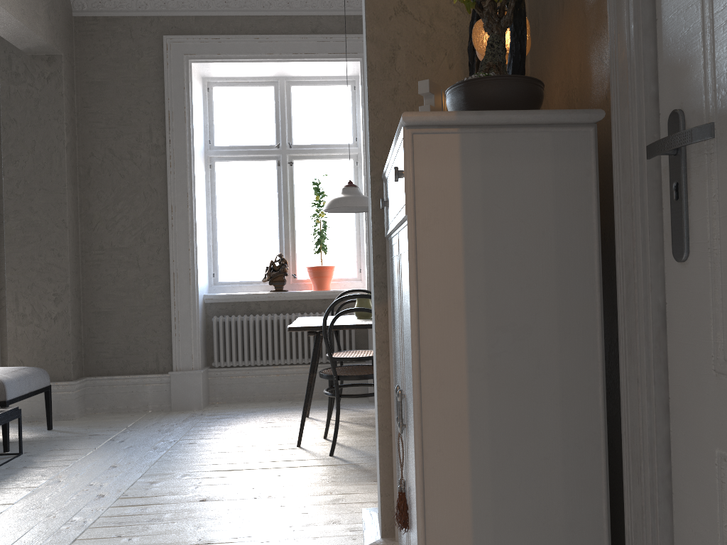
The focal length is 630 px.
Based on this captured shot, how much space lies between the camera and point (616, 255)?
3.61ft

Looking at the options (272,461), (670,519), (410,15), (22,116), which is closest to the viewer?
(670,519)

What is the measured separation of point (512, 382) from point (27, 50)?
496 cm

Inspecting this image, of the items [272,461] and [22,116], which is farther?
[22,116]

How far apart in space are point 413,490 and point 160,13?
4.91 meters

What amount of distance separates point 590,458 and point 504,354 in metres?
0.24

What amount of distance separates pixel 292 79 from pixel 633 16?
15.6 ft

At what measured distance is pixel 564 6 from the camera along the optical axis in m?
1.48

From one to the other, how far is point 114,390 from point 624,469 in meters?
4.67

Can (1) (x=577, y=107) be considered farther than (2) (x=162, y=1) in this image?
No

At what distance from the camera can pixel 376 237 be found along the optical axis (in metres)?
1.73

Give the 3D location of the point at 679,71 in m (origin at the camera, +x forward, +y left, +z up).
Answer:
(0.94, -0.43, 0.30)

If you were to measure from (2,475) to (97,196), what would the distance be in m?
2.32

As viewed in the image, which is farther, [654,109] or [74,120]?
[74,120]

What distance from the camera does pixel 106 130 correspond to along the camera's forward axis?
4.98 metres

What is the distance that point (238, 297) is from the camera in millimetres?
5202

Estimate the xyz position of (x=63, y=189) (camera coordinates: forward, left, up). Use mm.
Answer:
(4764, 2478, 627)

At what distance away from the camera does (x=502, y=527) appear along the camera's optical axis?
1.10 meters

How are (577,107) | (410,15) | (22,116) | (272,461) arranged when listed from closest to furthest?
(577,107) < (410,15) < (272,461) < (22,116)

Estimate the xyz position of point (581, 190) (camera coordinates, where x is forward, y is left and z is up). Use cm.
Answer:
(111, -34, 15)

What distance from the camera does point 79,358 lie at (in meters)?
4.90

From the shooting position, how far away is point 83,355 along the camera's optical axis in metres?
4.96

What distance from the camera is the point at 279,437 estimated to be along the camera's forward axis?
4015 millimetres
